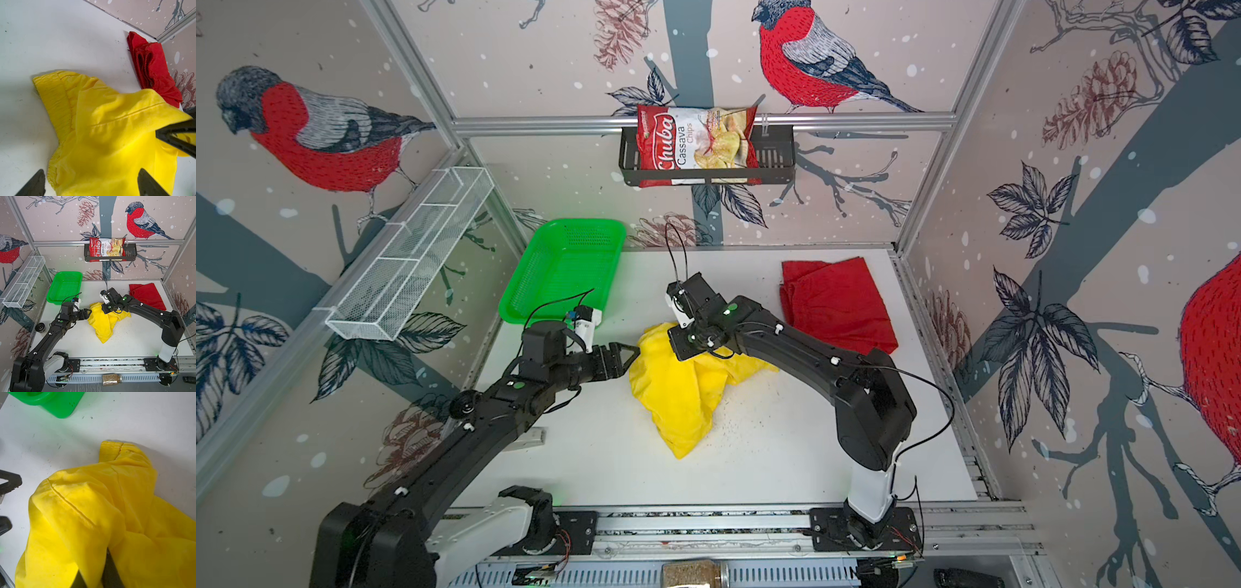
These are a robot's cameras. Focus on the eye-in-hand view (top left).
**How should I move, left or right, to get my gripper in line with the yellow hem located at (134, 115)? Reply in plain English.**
To center on the yellow hem located at (134, 115), the arm must translate right.

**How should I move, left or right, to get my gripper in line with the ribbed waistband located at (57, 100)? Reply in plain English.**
To center on the ribbed waistband located at (57, 100), the arm must translate left.

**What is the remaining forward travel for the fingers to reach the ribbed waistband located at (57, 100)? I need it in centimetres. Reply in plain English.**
The approach depth from the fingertips to the ribbed waistband located at (57, 100) is about 15.0cm.

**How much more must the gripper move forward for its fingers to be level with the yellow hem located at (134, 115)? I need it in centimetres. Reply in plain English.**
The approach depth from the fingertips to the yellow hem located at (134, 115) is about 4.0cm.

